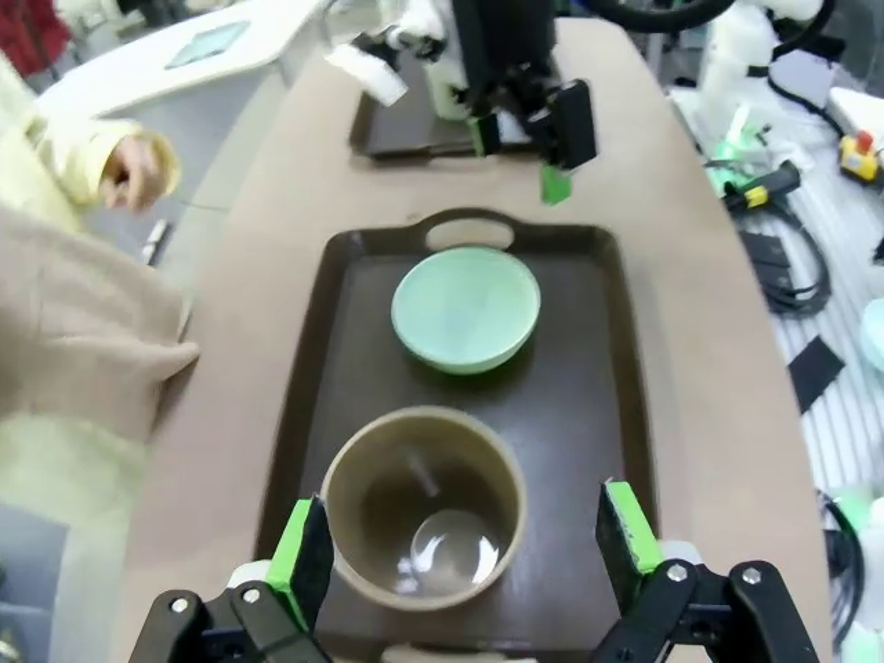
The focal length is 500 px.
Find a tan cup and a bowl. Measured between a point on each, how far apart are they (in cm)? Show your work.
Tan cup: at (424, 489), depth ≈ 31.3 cm
Bowl: at (464, 311), depth ≈ 38.9 cm
Offset in the image plane ≈ 12.2 cm
Depth offset = 38.9 - 31.3 = 7.6 cm
Distance = √(offset in the image plane² + depth offset²) = √(12.2² + 7.6²) = 14.4 cm
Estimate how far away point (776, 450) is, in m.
0.34
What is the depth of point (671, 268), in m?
0.46
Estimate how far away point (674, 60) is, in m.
2.40
